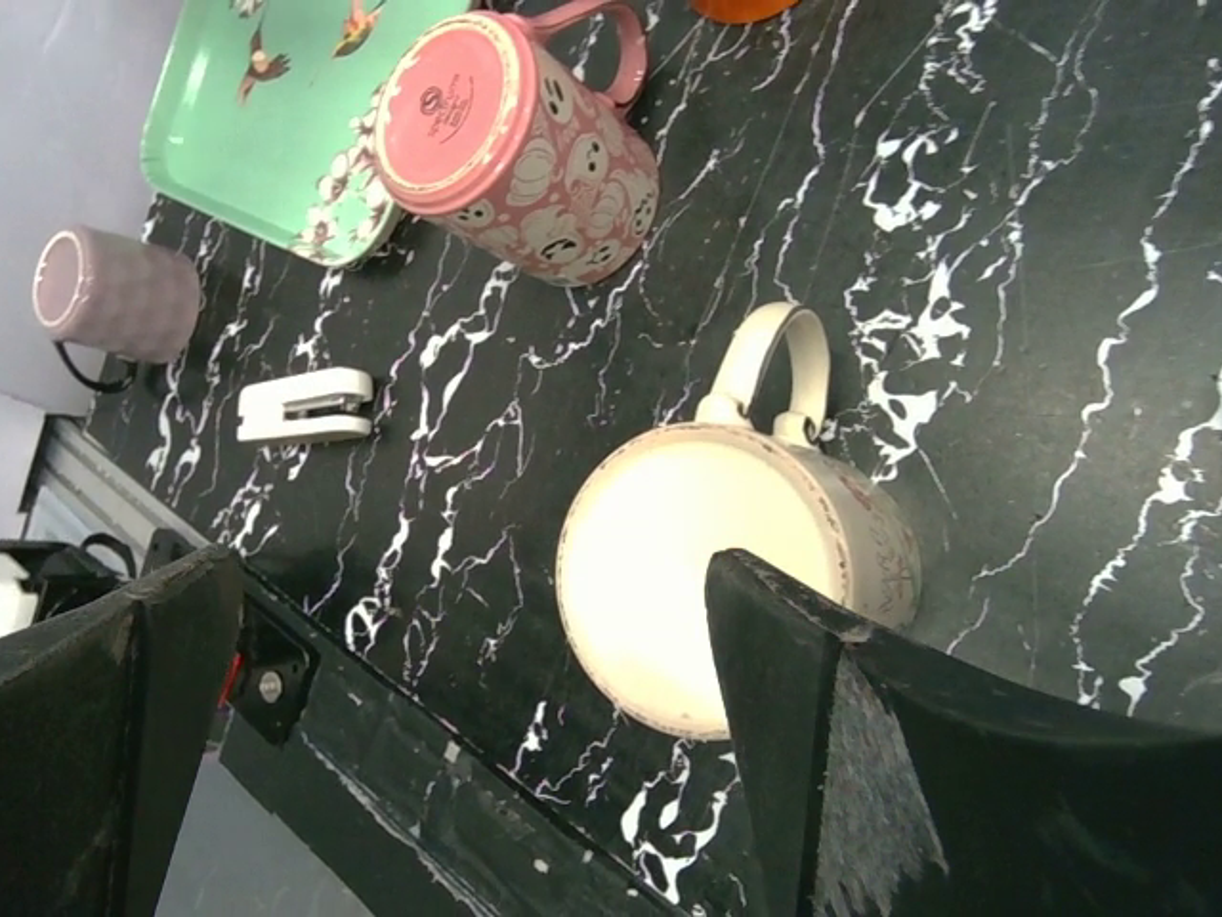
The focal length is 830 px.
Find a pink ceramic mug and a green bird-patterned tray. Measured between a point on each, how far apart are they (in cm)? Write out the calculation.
Pink ceramic mug: at (514, 161), depth ≈ 32.5 cm
Green bird-patterned tray: at (256, 142), depth ≈ 59.6 cm
Offset across the image ≈ 21.9 cm
Depth offset = 59.6 - 32.5 = 27.1 cm
Distance = sqrt(offset across the image^2 + depth offset^2) = sqrt(21.9^2 + 27.1^2) = 34.8 cm
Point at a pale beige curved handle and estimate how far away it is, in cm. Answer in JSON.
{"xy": [778, 323], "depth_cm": 28.8}
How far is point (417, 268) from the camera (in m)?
0.499
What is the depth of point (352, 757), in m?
0.498
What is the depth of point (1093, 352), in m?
0.299
